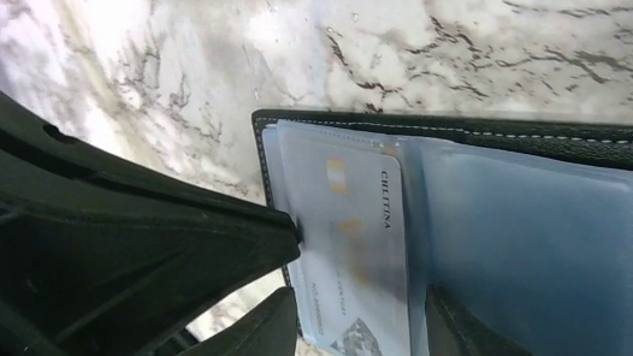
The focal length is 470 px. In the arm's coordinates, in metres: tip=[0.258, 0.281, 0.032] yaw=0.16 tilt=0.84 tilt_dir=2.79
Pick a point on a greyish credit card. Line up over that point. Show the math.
Greyish credit card: at (345, 201)
Where the gripper would land: (384, 282)
Gap right in the picture ≈ -0.016 m
Gap up in the picture ≈ 0.024 m
Picture right, in the arm's axes = (cos(yaw), sin(yaw)) = (cos(0.16), sin(0.16)) = (0.987, 0.159)
Picture up, in the arm's axes = (-sin(yaw), cos(yaw)) = (-0.159, 0.987)
Move = gap right × picture right + gap up × picture up = -0.016 × (0.987, 0.159) + 0.024 × (-0.159, 0.987) = (-0.020, 0.021) m
New position = tip + move = (0.258, 0.281) + (-0.020, 0.021) = (0.238, 0.302) m
Length of the move = √((-0.020)² + 0.021²) = 0.029 m
Lined up before moving (within 0.02 m)? 0.029 ≥ 0.02, so no
